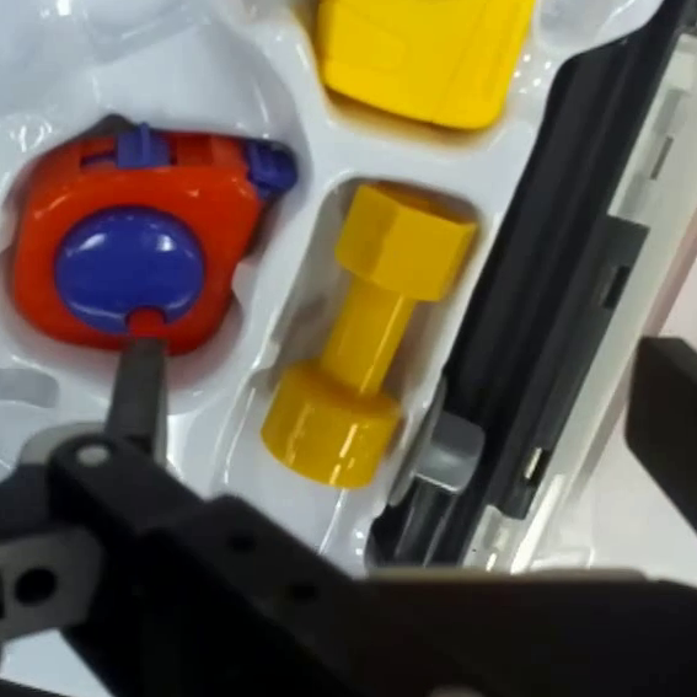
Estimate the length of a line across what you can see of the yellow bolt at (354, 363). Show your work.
Physical size ≈ 6.6 cm
Opposite edges: (309, 477), (422, 194)
Size in pixels = √((422 − 309)² + (477 − 194)²) = 305 px
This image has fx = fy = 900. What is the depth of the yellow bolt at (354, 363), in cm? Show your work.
Distance = focal length × physical size / size in pixels = 900 × 6.6 / 305 = 19.5 cm
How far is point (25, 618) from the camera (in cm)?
11.5
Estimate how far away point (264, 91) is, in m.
0.191
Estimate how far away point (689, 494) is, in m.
0.142
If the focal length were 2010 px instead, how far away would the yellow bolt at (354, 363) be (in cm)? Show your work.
Distance = focal length × physical size / size in pixels = 2010 × 6.6 / 305 = 43.5 cm
